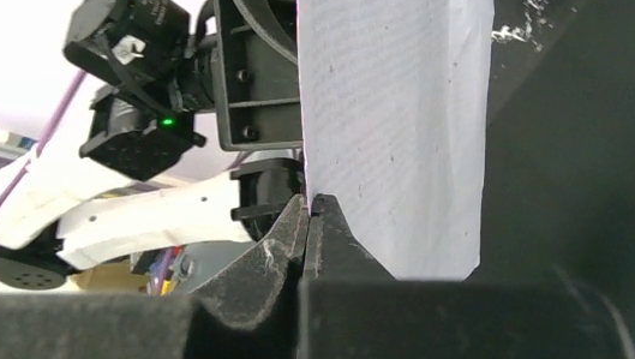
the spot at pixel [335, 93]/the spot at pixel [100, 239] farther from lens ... the spot at pixel [100, 239]
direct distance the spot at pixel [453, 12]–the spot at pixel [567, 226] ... 25 centimeters
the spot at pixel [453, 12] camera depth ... 22 centimeters
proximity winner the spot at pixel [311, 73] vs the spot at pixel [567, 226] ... the spot at pixel [311, 73]
